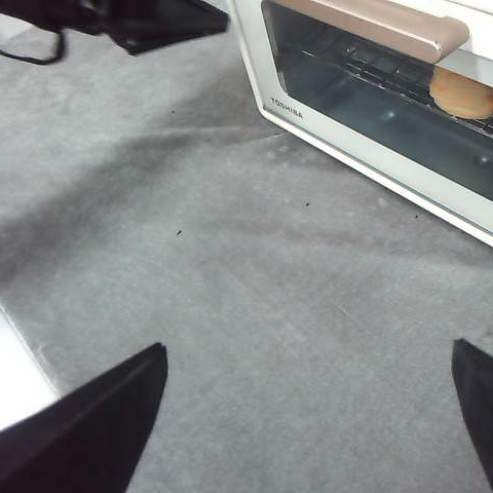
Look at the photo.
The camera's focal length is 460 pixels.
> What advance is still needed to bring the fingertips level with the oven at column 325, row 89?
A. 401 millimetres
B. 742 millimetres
A.
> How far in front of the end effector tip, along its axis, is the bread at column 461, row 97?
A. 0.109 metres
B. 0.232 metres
B.
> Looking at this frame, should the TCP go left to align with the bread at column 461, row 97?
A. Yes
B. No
B.
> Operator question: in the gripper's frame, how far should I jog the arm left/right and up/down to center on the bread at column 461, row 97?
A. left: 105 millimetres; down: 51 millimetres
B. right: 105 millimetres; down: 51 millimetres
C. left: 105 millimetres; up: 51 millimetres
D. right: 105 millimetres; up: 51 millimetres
D.
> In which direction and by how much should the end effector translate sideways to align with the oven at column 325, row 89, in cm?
Right: 1.6 centimetres.
